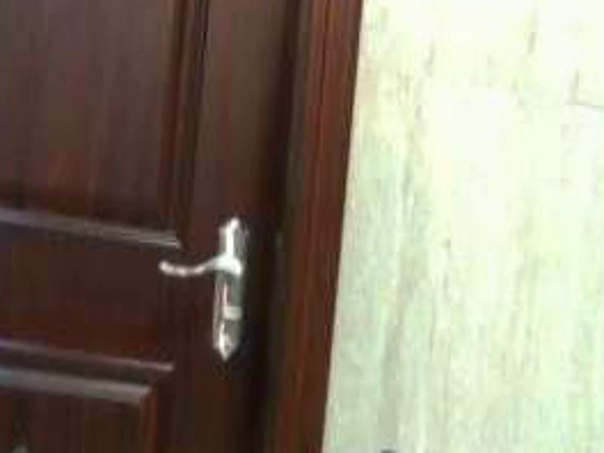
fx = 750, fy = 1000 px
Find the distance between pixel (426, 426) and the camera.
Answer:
About 39.3 in.
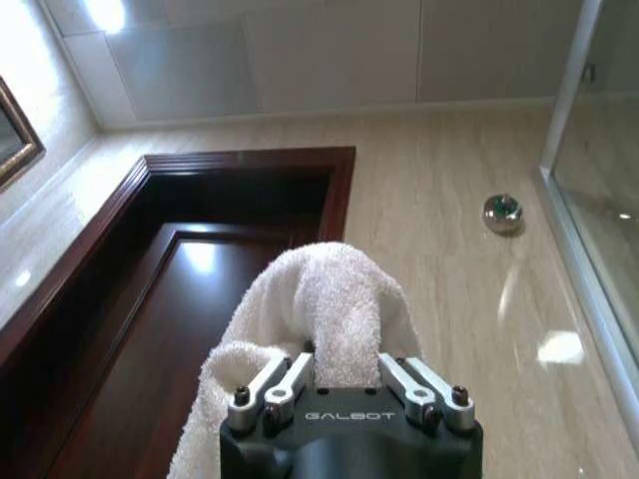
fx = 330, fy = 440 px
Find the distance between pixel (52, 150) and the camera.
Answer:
About 49.8 in.
